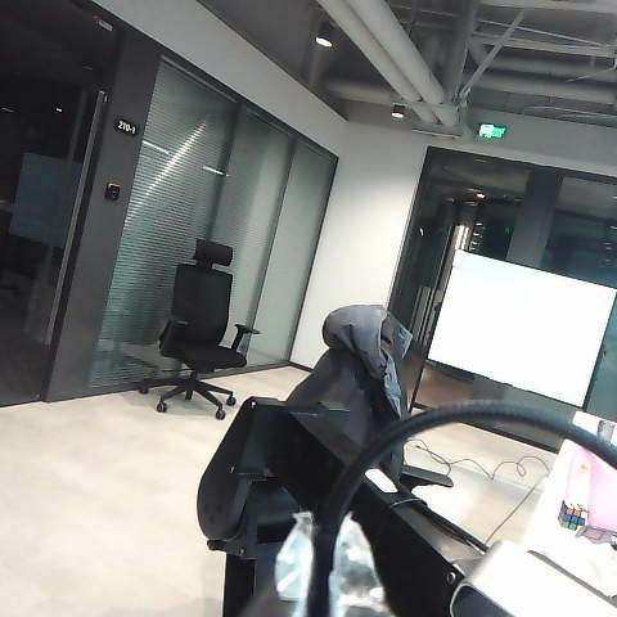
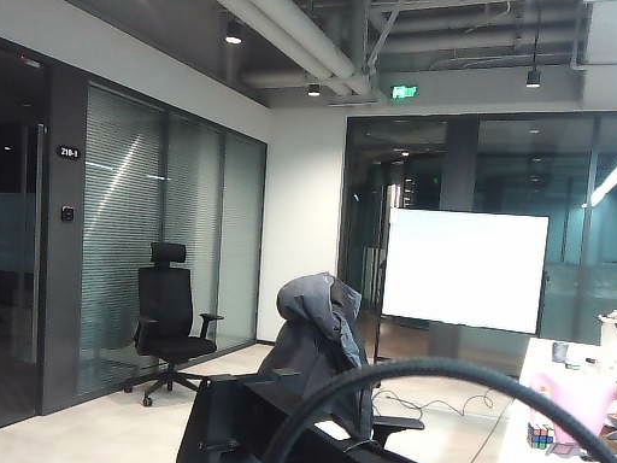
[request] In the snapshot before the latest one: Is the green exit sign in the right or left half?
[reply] Right
